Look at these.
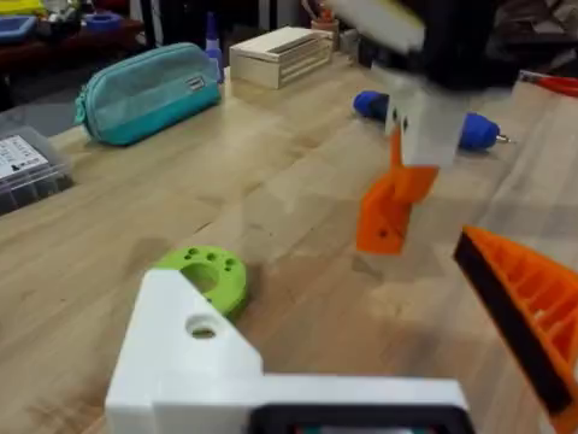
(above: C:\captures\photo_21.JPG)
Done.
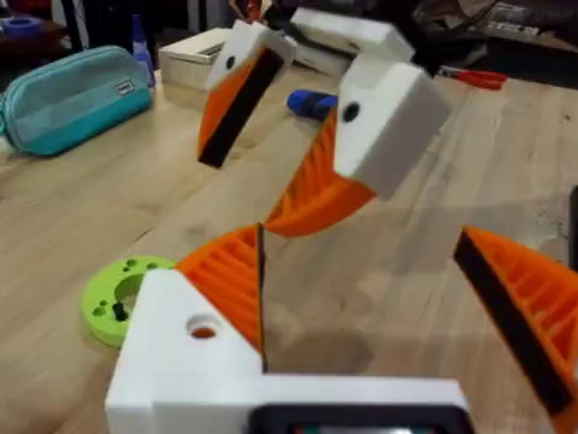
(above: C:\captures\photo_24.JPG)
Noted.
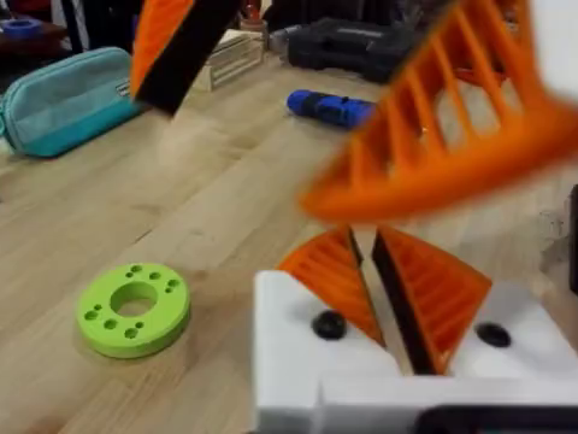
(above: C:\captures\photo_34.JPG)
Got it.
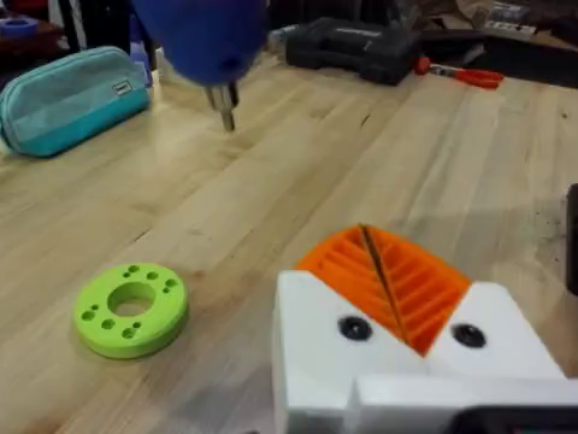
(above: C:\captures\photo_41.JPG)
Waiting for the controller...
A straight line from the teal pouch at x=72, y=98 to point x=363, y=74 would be 50.6cm long.
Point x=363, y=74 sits 82.6cm from the camera.
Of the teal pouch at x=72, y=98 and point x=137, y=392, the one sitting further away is the teal pouch at x=72, y=98.
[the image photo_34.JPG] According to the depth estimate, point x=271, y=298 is 12.0cm from the camera.
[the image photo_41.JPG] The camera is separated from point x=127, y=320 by 33.0cm.
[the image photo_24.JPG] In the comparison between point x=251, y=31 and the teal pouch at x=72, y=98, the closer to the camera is point x=251, y=31.
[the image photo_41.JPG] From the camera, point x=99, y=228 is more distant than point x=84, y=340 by 12.2cm.
